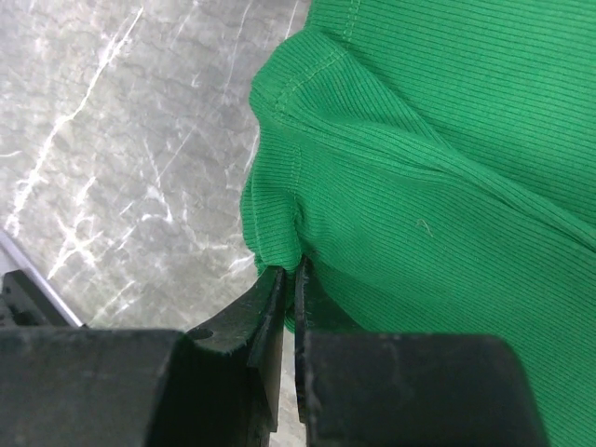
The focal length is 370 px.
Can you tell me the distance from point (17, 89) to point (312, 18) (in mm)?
226

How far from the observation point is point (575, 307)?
104 millimetres

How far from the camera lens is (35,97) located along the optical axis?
23.3cm

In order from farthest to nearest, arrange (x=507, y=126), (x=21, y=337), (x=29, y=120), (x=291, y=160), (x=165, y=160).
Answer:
(x=29, y=120) > (x=165, y=160) > (x=291, y=160) > (x=507, y=126) > (x=21, y=337)

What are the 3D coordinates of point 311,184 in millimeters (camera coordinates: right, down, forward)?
(2, -13, 134)

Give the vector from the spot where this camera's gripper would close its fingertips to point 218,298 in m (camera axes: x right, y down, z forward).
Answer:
(-0.039, 0.020, 0.036)

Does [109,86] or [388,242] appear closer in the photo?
[388,242]

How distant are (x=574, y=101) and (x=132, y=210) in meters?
0.203

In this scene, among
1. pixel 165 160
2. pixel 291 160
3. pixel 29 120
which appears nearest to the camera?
pixel 291 160

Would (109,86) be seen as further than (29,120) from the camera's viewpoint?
No

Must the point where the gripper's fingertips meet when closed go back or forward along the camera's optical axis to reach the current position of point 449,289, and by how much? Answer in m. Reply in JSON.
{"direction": "back", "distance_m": 0.029}

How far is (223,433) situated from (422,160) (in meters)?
0.090

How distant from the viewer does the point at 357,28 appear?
0.120m

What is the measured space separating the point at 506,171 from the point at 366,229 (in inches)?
1.84

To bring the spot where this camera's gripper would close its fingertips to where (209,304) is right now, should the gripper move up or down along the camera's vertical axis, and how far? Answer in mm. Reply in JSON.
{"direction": "down", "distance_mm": 25}

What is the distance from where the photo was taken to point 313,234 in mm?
139

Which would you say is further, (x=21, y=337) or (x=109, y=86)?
(x=109, y=86)

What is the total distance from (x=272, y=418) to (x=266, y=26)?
13.8cm

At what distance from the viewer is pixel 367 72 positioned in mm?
116

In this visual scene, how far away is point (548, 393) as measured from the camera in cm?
10.9

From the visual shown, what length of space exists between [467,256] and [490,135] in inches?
1.48

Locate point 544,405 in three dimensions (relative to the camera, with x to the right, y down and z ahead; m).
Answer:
(0.072, 0.055, 0.109)

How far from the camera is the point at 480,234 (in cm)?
11.3

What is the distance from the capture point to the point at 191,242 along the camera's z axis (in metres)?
0.187

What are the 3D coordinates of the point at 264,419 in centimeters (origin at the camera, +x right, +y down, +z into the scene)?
(-0.9, 4.2, 7.8)

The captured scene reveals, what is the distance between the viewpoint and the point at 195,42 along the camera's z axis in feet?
0.537

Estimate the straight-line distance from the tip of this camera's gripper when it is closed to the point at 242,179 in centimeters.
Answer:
4.6
